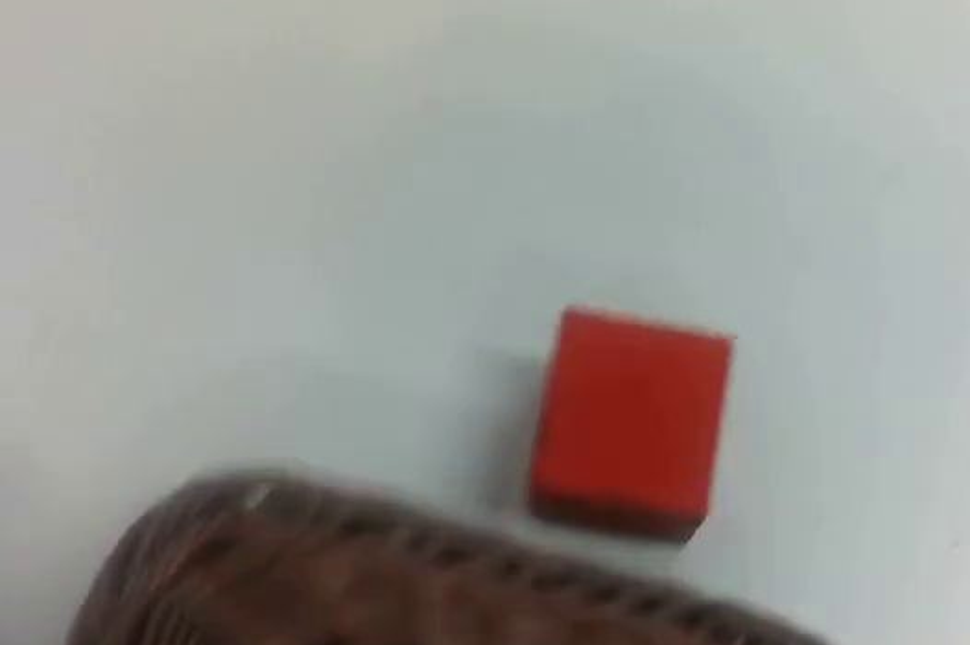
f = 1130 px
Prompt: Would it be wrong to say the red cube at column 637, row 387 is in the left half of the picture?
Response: yes

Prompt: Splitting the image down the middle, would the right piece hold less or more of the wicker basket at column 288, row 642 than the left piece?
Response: less

